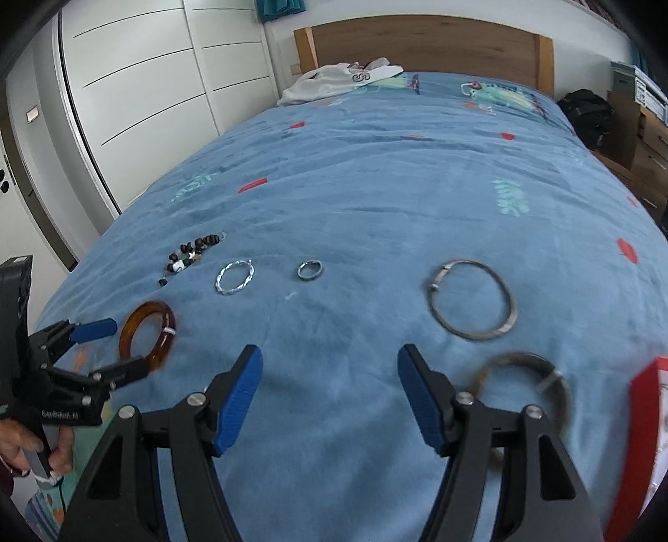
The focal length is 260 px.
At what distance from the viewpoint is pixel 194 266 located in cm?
24.5

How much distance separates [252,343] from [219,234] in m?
0.161

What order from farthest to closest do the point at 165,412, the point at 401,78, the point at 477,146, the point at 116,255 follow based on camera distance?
the point at 401,78 > the point at 477,146 > the point at 116,255 > the point at 165,412

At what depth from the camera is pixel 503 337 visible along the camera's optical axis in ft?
0.456

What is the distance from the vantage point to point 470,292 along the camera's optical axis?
168 mm

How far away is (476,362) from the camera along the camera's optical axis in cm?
13.2

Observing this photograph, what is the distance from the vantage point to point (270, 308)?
188mm

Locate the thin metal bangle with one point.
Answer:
[472,302]

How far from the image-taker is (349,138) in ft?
1.394

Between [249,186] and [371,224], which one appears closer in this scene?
[371,224]

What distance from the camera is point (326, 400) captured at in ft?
0.447

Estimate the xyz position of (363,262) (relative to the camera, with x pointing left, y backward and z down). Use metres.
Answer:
(-0.026, -0.202, -0.014)

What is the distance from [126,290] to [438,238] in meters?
0.351

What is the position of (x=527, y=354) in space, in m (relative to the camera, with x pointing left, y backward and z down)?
(-0.122, -0.119, 0.046)

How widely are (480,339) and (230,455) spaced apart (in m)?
0.172

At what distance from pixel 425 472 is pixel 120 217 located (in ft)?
2.428

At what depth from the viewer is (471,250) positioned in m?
0.195

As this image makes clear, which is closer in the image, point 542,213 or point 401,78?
point 542,213
